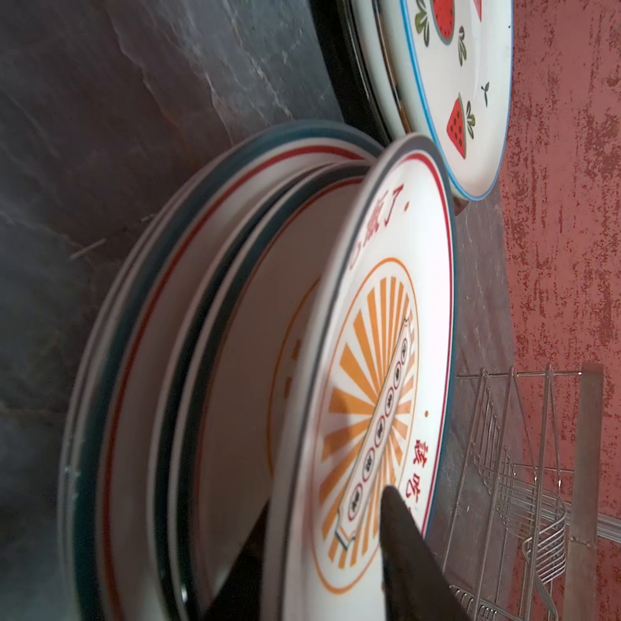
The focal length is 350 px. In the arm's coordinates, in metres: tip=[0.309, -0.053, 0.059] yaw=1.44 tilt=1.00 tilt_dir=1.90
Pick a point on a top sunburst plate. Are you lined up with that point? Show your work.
Top sunburst plate: at (379, 376)
Spot straight below the gripper: (320, 505)
Error right in the picture: about 0.042 m
Error up in the picture: about 0.024 m
Picture right, in the arm's axes = (cos(yaw), sin(yaw)) = (cos(1.44), sin(1.44)) = (0.130, 0.991)
Picture up, in the arm's axes = (-sin(yaw), cos(yaw)) = (-0.991, 0.130)
Move = error right * picture right + error up * picture up = 0.042 * (0.130, 0.991) + 0.024 * (-0.991, 0.130) = (-0.018, 0.045) m
New position = tip + move = (0.309, -0.053) + (-0.018, 0.045) = (0.291, -0.008) m
Length of the move = sqrt((-0.018)^2 + 0.045^2) = 0.048 m
Lined up (within 0.02 m)? 0.048 >= 0.02, so no
